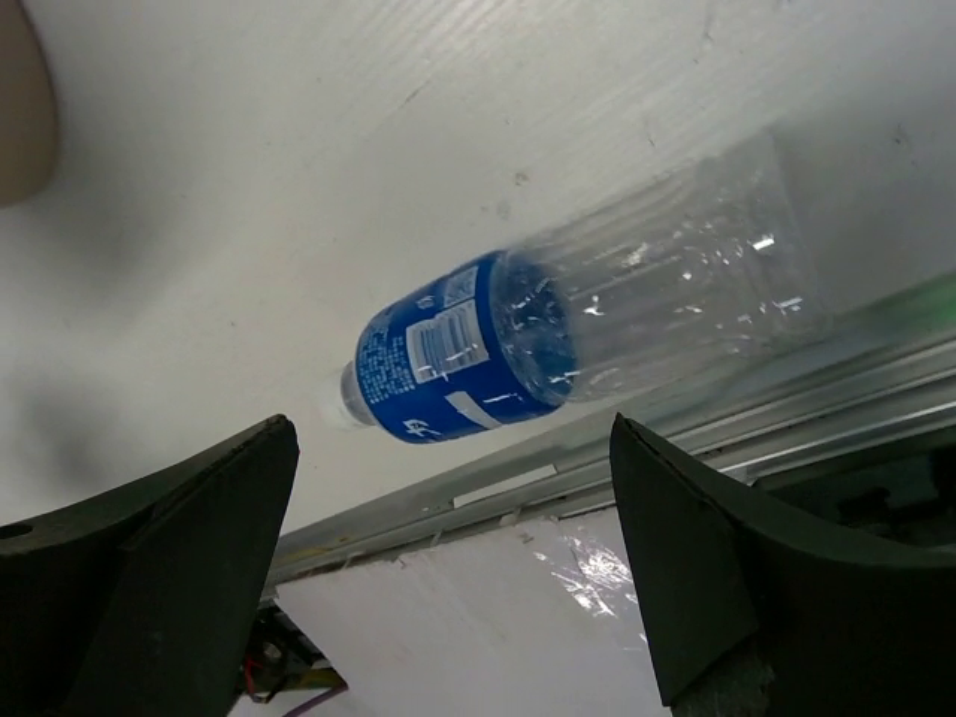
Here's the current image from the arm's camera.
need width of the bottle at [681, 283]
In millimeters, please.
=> 77 mm
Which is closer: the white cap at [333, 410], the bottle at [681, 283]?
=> The bottle
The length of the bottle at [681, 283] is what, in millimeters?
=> 202 mm
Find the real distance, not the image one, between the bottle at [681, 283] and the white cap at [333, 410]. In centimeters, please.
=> 16.0 cm
